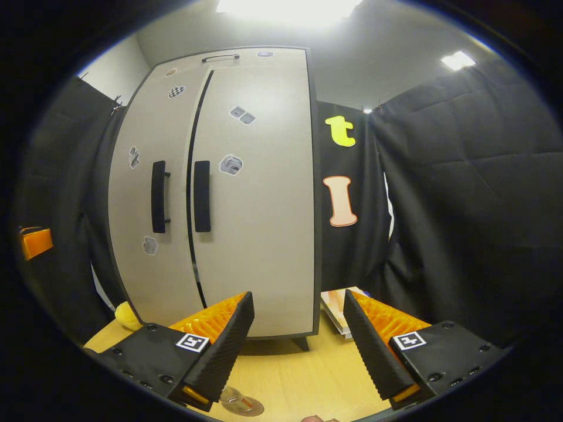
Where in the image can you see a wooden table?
(296, 375)

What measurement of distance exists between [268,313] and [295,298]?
0.074 metres

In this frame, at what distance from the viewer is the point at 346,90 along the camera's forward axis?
1.111m

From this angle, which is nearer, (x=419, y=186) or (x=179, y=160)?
(x=179, y=160)

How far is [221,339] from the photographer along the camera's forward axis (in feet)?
0.236

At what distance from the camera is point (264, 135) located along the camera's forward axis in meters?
0.336

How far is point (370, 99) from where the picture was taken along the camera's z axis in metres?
1.083

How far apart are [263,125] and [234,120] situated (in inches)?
2.39

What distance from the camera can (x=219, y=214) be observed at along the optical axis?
12.81 inches

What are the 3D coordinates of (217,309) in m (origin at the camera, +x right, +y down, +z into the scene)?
(-0.047, 0.079, 0.109)

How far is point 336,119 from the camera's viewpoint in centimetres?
106.1

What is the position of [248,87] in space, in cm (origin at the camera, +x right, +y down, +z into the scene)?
(-8.0, -31.2, 32.3)

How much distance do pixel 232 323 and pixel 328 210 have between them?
88.9 cm

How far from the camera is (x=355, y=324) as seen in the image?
9.8 cm

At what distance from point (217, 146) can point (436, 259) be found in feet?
3.222

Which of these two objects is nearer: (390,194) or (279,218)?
(279,218)

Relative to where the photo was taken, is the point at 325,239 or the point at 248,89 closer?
the point at 248,89

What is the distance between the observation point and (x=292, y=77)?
346 mm
